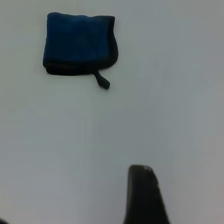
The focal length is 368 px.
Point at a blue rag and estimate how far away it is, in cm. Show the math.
Location: (78, 43)
Endpoints: (45, 45), (118, 53)
Size in pixels = sqrt((118 - 45)^2 + (53 - 45)^2) = 73 px
Real size ≈ 11.5 cm
Distance = focal length * real size / size in pixels = 368 * 11.5 / 73 = 58.0 cm
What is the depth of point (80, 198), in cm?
46.9
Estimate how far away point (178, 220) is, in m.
0.45
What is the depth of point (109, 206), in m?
0.46
